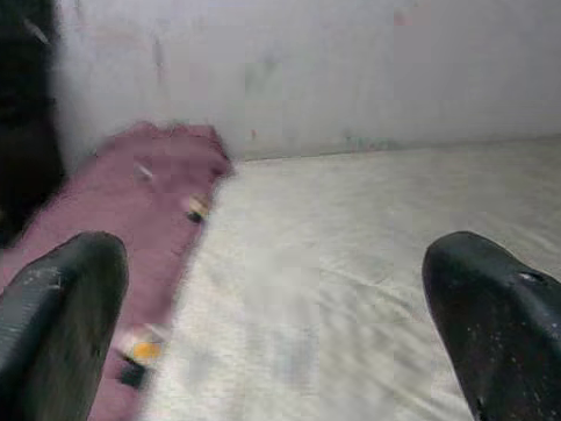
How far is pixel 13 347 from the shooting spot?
58 mm

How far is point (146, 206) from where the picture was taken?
3.691ft

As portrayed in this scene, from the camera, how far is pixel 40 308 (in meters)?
0.065

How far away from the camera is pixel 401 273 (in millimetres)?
836

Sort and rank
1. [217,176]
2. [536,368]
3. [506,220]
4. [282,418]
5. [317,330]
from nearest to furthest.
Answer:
[536,368], [282,418], [317,330], [506,220], [217,176]

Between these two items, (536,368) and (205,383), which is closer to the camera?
(536,368)

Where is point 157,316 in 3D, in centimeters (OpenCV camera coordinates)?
(-19.6, 16.9, 73.8)

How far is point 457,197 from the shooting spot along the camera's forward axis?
112.3cm

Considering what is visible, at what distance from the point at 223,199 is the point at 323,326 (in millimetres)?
579

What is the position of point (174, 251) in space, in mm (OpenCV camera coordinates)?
(-211, 82, 931)

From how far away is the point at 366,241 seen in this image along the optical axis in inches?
37.46

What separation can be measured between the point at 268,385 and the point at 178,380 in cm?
12.4

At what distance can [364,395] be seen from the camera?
0.582m

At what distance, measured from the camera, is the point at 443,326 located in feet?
0.322

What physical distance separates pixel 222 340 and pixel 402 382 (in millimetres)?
261

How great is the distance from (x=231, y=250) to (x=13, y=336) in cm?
89.9

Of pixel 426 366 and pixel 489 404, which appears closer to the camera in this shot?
pixel 489 404

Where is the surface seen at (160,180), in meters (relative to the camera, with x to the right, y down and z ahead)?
(-0.319, -0.079, 1.247)

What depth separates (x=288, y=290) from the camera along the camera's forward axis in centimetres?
81.1

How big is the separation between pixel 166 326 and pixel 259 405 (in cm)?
22.3

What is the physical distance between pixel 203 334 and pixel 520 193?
0.811 meters

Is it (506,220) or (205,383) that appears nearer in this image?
(205,383)

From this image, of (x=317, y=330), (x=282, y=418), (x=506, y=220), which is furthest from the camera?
(x=506, y=220)
